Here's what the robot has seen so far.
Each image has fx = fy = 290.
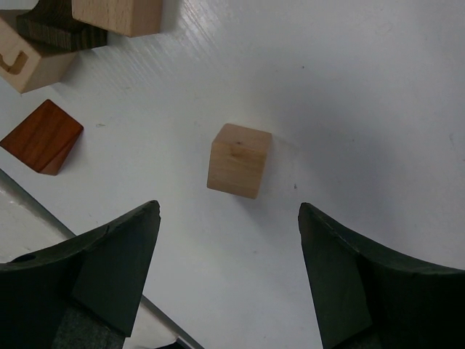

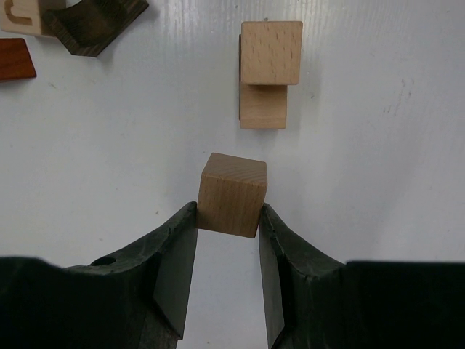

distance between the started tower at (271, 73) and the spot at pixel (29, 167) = 9.6 inches
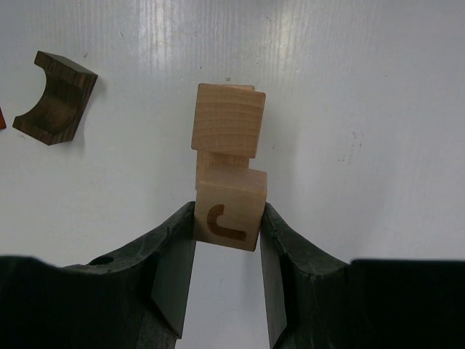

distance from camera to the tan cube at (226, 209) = 4.8 inches
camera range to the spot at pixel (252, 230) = 4.9 inches
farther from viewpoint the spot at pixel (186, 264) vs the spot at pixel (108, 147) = The spot at pixel (108, 147)
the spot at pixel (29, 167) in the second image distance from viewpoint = 10.2 inches
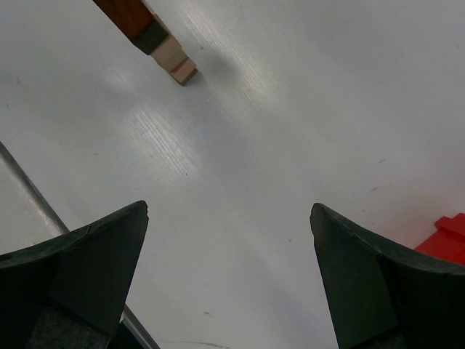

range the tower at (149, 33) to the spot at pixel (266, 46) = 6.4 inches
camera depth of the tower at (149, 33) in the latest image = 10.1 inches
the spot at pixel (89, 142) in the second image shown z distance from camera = 9.7 inches
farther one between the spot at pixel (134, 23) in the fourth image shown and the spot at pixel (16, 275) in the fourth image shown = The spot at pixel (134, 23) in the fourth image shown
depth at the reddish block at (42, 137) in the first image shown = 7.4 inches
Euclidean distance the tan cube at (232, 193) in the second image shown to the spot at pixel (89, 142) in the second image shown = 6.9 inches
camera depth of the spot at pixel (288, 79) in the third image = 8.7 inches
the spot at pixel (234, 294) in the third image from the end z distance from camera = 11.3 inches
